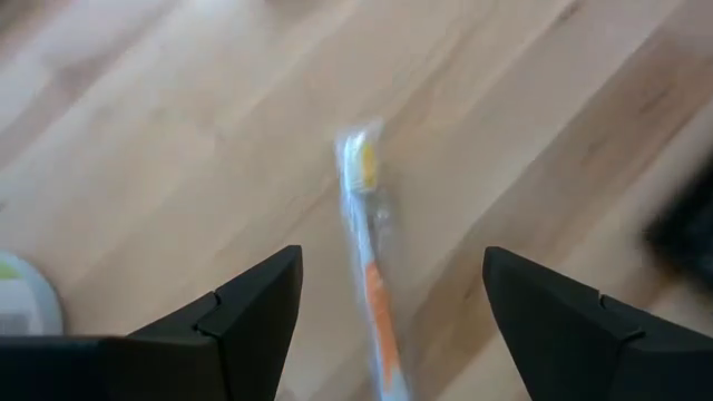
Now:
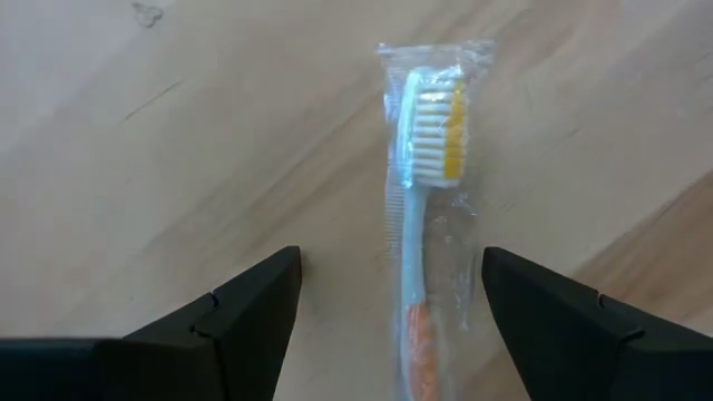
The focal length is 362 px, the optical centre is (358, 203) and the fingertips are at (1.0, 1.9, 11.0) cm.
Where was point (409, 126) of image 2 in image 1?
[347, 169]
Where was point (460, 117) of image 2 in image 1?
[369, 152]
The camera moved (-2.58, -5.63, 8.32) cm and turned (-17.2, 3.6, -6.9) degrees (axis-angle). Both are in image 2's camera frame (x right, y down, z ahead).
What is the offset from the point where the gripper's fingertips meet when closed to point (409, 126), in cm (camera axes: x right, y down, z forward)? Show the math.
In image 1: (347, 169)
Lens distortion: small
Without the rotation = (347, 169) rotated by (17.2, -3.6, 6.9) degrees = (334, 50)
Shift in y = 50 − 126 = -76 px
Pixels from centre = 50 − 203 = -153 px
Depth = (focal length × move down − pixels from centre × move ahead) / shift = (362 × (-5.63) − (-153) × 8.32) / (-76) = (-2038.06 − (-1272.96)) / (-76) = -765.1 / (-76) = 10.1 cm
Right of the camera = (x − centre x) × depth / focal length = (409 − 358) × 10.1 / 362 = 1.4 cm
Down from the camera = (y − centre y) × depth / focal length = (126 − 203) × 10.1 / 362 = -2.1 cm
Offset = (right, down, depth) − fingertips = (1.4, -2.1, 10.1) − (1.0, 1.9, 11.0) = (0.4, -4.0, -0.9) cm
Between the fingers? no
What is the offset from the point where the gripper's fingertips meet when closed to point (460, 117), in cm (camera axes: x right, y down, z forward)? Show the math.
In image 1: (369, 152)
Lens distortion: small
Without the rotation = (369, 152) rotated by (17.2, -3.6, 6.9) degrees = (360, 33)
Shift in x = 360 − 460 = -100 px
Pixels from centre = 360 − 358 = 2 px
Depth = (focal length × move right − pixels from centre × move ahead) / shift = (362 × (-2.58) − 2 × 8.32) / (-100) = (-933.96 − 16.64) / (-100) = -950.6 / (-100) = 9.5 cm
Right of the camera = (x − centre x) × depth / focal length = (460 − 358) × 9.5 / 362 = 2.7 cm
Down from the camera = (y − centre y) × depth / focal length = (117 − 203) × 9.5 / 362 = -2.3 cm
Offset = (right, down, depth) − fingertips = (2.7, -2.3, 9.5) − (1.0, 1.9, 11.0) = (1.7, -4.2, -1.5) cm
Between the fingers? no
